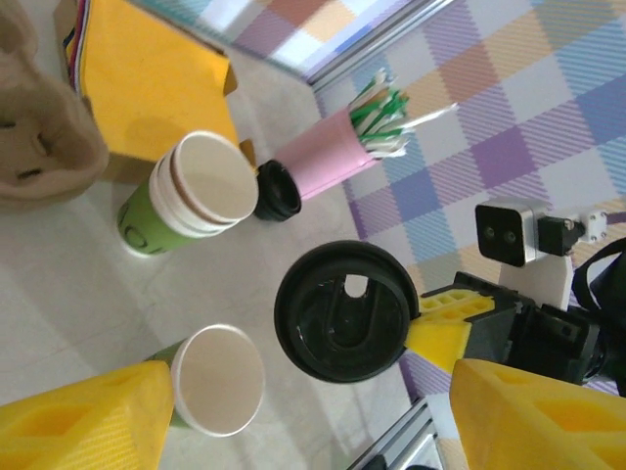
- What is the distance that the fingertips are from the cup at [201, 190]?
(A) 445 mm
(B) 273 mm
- B
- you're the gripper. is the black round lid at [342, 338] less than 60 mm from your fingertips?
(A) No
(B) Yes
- A
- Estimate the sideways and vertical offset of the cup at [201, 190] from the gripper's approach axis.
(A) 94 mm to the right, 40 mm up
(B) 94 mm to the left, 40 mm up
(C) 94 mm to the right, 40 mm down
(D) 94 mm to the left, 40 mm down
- D
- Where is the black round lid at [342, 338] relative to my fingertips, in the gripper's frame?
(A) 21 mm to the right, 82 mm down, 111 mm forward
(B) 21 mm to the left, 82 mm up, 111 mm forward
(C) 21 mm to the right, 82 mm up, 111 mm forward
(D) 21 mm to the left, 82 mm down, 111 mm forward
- A
